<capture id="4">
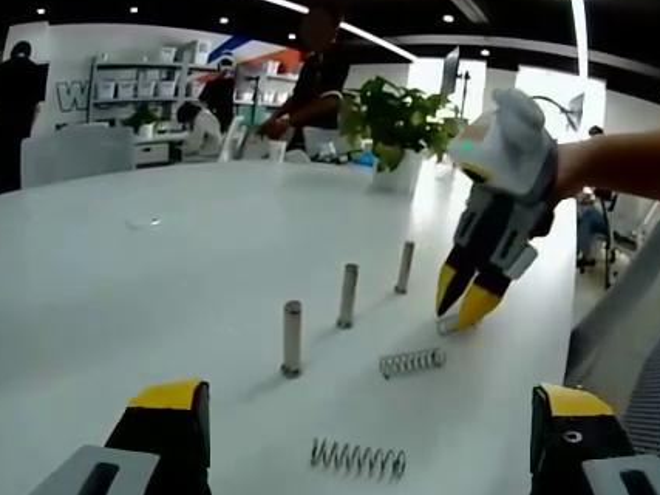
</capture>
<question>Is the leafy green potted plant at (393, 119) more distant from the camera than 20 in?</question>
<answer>Yes.</answer>
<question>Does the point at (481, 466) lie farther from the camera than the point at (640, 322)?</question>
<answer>No.</answer>
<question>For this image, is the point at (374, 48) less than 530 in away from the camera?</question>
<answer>Yes.</answer>
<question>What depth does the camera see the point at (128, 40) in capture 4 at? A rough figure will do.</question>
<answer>I'd estimate 131 in.</answer>
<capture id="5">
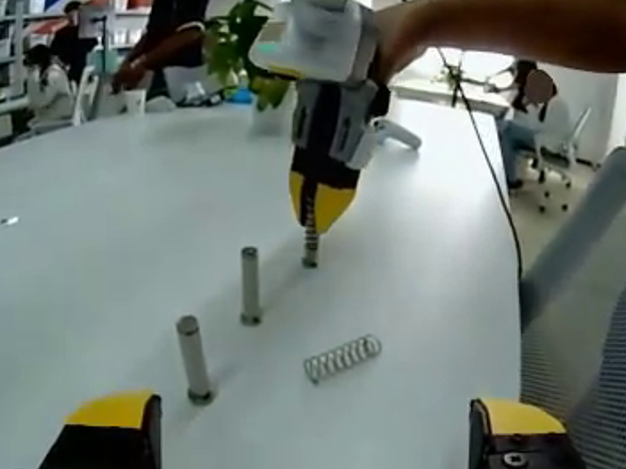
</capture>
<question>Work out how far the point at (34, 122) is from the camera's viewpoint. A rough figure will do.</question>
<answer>78 in.</answer>
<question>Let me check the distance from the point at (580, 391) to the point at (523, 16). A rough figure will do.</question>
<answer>Straight line: 11 in.</answer>
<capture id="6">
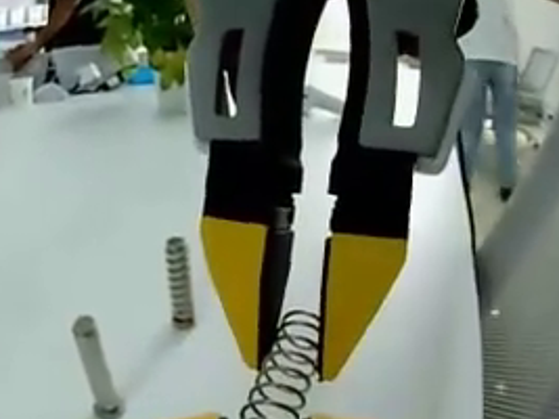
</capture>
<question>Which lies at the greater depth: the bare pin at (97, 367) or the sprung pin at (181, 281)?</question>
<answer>The sprung pin.</answer>
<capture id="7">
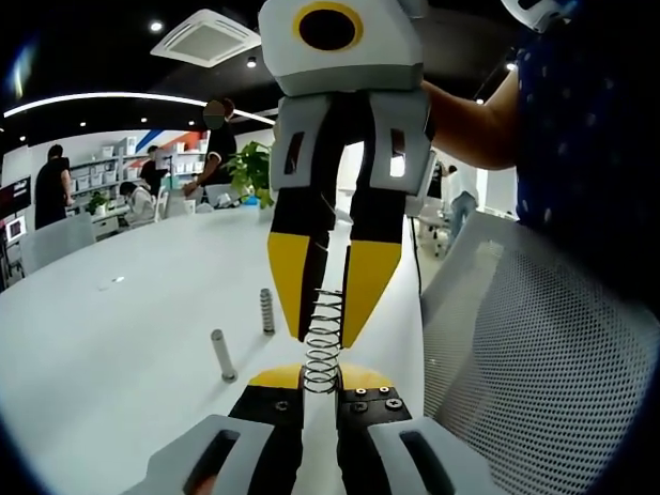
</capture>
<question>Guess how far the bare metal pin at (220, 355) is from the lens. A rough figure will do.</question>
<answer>The bare metal pin at (220, 355) sits about 6 in away.</answer>
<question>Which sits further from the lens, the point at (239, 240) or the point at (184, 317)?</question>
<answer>The point at (239, 240) sits farther back.</answer>
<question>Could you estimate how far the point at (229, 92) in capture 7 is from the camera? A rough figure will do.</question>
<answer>Around 141 in.</answer>
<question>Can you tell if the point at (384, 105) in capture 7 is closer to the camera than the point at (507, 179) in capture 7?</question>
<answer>Yes.</answer>
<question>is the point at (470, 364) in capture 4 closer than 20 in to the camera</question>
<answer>Yes.</answer>
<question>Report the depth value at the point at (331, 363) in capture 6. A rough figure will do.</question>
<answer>Looks like 5 in.</answer>
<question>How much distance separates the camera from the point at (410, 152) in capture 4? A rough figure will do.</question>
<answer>The depth is 33 in.</answer>
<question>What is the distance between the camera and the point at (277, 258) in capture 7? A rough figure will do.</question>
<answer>Depth: 4 in.</answer>
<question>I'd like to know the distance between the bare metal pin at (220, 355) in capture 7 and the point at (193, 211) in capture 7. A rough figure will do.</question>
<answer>Roughly 46 in.</answer>
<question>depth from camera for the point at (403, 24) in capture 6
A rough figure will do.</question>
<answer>4 in.</answer>
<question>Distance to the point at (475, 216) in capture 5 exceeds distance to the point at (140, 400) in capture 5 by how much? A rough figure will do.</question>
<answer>I'd say 15 in.</answer>
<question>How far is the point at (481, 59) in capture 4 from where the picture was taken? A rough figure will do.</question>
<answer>It's 181 in away.</answer>
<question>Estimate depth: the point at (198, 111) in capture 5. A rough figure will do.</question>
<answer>Looks like 47 in.</answer>
